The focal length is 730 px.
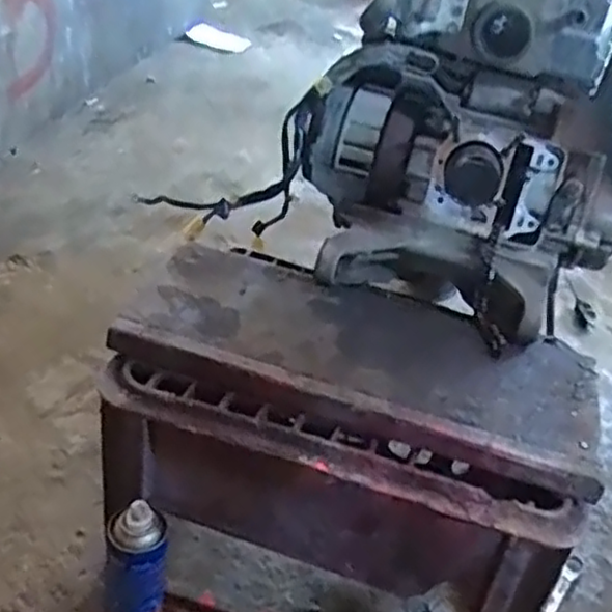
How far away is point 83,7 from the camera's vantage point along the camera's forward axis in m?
1.410

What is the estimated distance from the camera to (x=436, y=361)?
2.193ft

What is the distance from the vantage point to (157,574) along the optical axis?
0.641m

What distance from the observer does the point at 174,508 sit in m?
0.673

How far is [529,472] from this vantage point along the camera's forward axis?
1.861ft

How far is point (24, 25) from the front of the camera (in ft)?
4.129

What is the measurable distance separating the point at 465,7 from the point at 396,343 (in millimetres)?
339

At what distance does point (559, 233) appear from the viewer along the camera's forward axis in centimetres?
71.4

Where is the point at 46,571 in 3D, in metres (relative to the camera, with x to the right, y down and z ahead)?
(-0.267, 0.273, 0.761)

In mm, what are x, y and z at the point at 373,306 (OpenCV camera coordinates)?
(69, 0, 737)

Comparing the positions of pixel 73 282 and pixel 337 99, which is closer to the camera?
pixel 337 99

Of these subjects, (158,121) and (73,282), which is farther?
(158,121)

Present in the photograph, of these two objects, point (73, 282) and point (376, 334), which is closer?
point (376, 334)

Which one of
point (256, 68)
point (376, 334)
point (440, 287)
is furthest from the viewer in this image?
point (256, 68)

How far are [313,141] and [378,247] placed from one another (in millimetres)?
128

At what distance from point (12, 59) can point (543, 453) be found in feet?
3.585

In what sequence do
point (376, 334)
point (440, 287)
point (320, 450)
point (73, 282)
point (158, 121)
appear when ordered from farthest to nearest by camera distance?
point (158, 121), point (73, 282), point (440, 287), point (376, 334), point (320, 450)

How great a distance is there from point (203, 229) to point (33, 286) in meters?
0.457

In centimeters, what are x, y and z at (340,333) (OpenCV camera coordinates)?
(3.2, 2.5, 67.3)

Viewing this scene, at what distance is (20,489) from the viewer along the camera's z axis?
0.835 m

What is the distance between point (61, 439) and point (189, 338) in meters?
0.380

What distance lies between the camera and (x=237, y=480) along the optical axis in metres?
0.630

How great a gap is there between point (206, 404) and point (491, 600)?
0.918 feet
